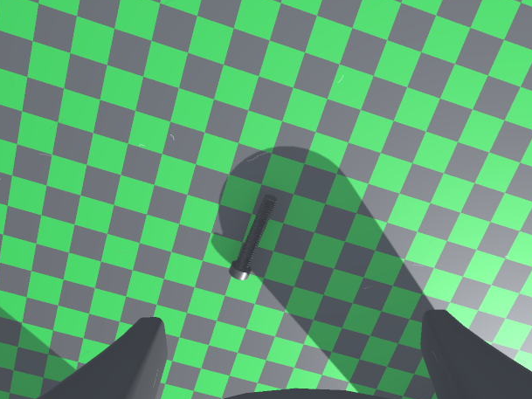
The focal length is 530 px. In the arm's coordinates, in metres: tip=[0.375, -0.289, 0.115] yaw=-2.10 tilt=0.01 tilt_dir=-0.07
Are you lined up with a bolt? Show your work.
Bolt: at (252, 239)
Where the gripper would land: (292, 196)
Offset right in the picture: about -0.017 m
Offset up in the picture: about -0.017 m
Picture right, in the arm's axes = (cos(yaw), sin(yaw)) = (cos(-2.10), sin(-2.10)) = (-0.505, -0.863)
Picture up, in the arm's axes = (-sin(yaw), cos(yaw)) = (0.863, -0.505)
Move = offset right * picture right + offset up * picture up = -0.017 * (-0.505, -0.863) + (-0.017) * (0.863, -0.505) = (-0.006, 0.023) m
New position = tip + move = (0.375, -0.289) + (-0.006, 0.023) = (0.369, -0.266) m
Distance to move = sqrt((-0.006)^2 + 0.023^2) = 0.024 m
Lined up (within 0.02 m)? 0.024 >= 0.02, so no
